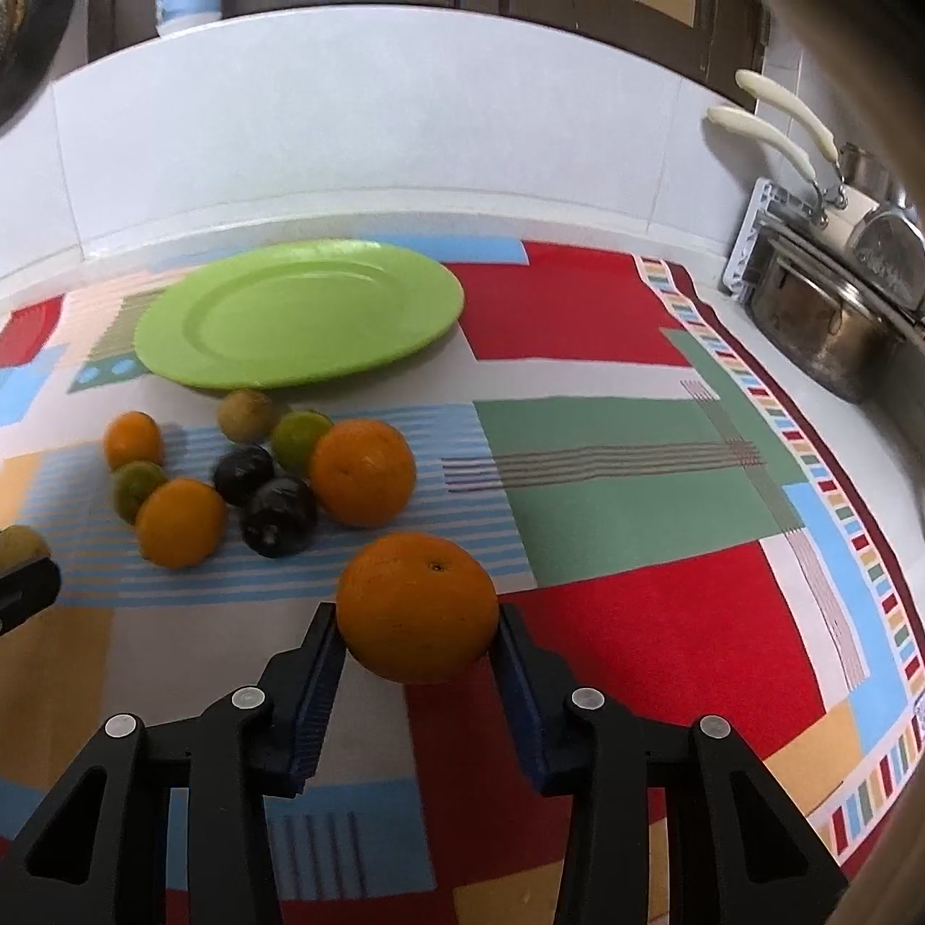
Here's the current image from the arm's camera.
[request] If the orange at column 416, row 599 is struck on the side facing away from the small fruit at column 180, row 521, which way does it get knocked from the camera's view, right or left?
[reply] left
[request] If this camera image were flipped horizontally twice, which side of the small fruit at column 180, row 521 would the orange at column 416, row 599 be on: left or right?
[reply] right
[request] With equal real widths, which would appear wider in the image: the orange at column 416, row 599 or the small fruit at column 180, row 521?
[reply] the orange
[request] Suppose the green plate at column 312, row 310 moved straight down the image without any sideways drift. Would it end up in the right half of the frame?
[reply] no
